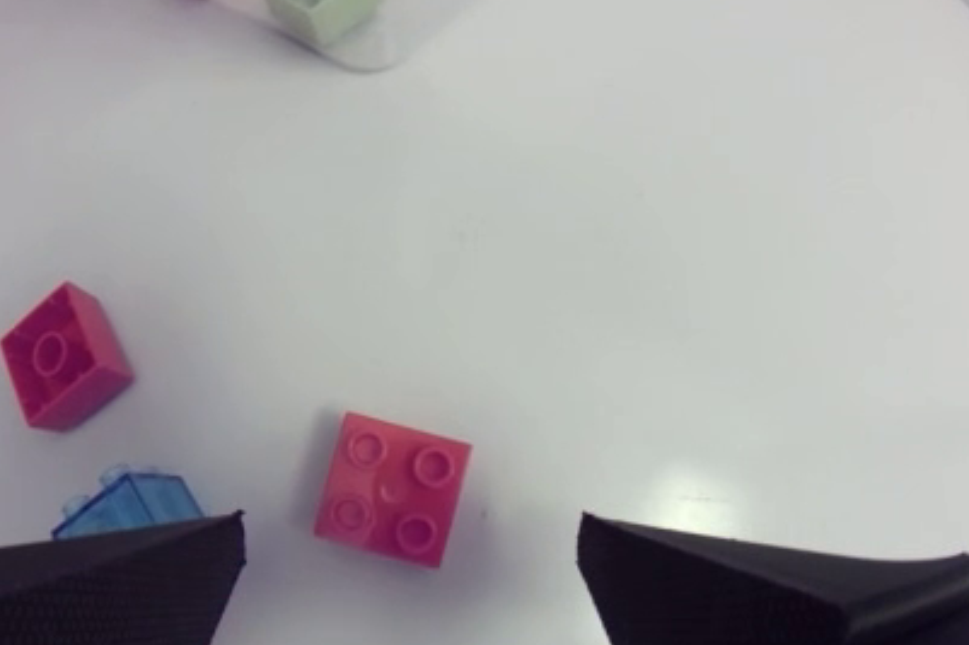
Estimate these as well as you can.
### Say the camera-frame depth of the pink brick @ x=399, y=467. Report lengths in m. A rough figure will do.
~0.13 metres

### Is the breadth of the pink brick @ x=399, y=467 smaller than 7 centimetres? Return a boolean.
true

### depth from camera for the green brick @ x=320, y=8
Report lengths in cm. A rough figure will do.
~15 centimetres

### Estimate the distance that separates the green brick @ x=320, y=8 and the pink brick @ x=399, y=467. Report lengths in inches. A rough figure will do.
~6 inches

